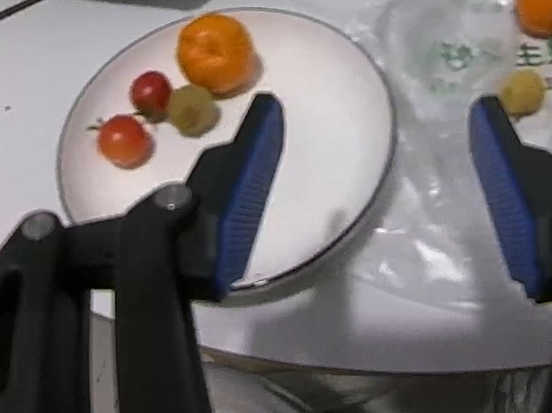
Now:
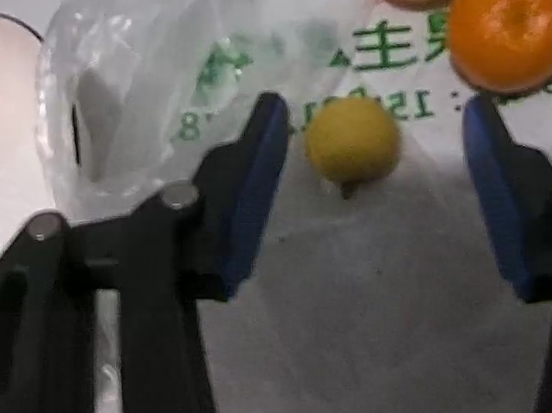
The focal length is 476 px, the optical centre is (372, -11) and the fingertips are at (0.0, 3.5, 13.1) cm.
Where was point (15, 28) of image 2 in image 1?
[303, 22]
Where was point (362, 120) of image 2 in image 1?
[530, 79]
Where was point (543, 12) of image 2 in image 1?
out of view
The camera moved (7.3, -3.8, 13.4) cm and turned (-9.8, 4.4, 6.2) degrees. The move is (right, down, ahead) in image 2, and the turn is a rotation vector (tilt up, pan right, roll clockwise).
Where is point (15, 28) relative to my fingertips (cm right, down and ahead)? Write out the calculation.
In image 1: (303, 22)
Lens distortion: too large to triangulate
Depth: about 14.1 cm
Right of the camera: about -13.4 cm
Down from the camera: about 1.5 cm
Offset = (right, down, depth) - fingertips = (-13.4, 1.5, 14.1) - (0.0, 3.5, 13.1) = (-13.4, -2.0, 1.0) cm
Is that point where the fingertips would close? no
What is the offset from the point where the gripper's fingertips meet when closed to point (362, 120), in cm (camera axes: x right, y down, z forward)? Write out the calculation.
In image 1: (530, 79)
Lens distortion: small
Corrected for the turn = (530, 79) rotated by (9.8, -4.4, -6.2) degrees = (493, -19)
Shift in y = -19 - 120 = -139 px
Pixels from centre = -19 - (-11) = -8 px
Depth = (focal length * move down - pixels from centre * move ahead) / shift = (476 * (-3.8) - (-8) * 13.4) / (-139) = (-1808.8 - (-107.2)) / (-139) = -1701.6 / (-139) = 12.2 cm
Right of the camera = (x - centre x) * depth / focal length = (362 - 372) * 12.2 / 476 = -0.3 cm
Down from the camera = (y - centre y) * depth / focal length = (120 - (-11)) * 12.2 / 476 = 3.4 cm
Offset = (right, down, depth) - fingertips = (-0.3, 3.4, 12.2) - (0.0, 3.5, 13.1) = (-0.3, -0.1, -0.9) cm
Is that point where the fingertips would close? yes
